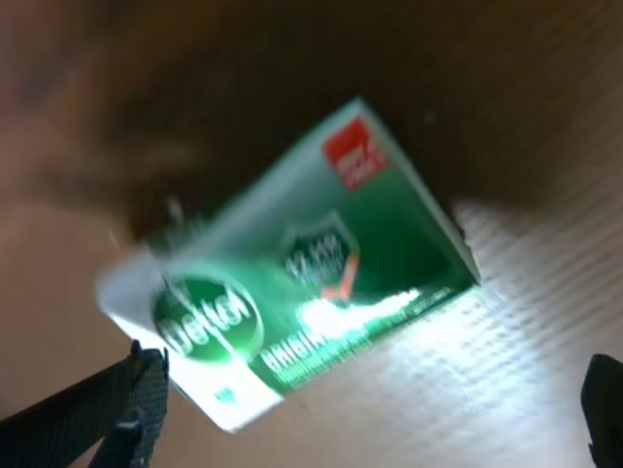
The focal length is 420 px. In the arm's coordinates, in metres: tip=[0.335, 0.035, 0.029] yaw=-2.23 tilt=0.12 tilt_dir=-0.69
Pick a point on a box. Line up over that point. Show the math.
Box: at (299, 260)
Spot straight below the gripper: (373, 351)
Offset right in the image ~ -0.018 m
Offset up in the image ~ 0.025 m
Image right, in the arm's axes = (cos(yaw), sin(yaw)) = (cos(-2.23), sin(-2.23)) = (-0.612, -0.790)
Image up, in the arm's axes = (-sin(yaw), cos(yaw)) = (0.790, -0.612)
Move = offset right * image right + offset up * image up = -0.018 * (-0.612, -0.790) + 0.025 * (0.790, -0.612) = (0.031, -0.001) m
Target = tip + move = (0.335, 0.035) + (0.031, -0.001) = (0.366, 0.034) m
Distance to move = sqrt(0.031**2 + (-0.001)**2) = 0.031 m
Already lined up (within 0.02 m)? 0.031 >= 0.02, so no
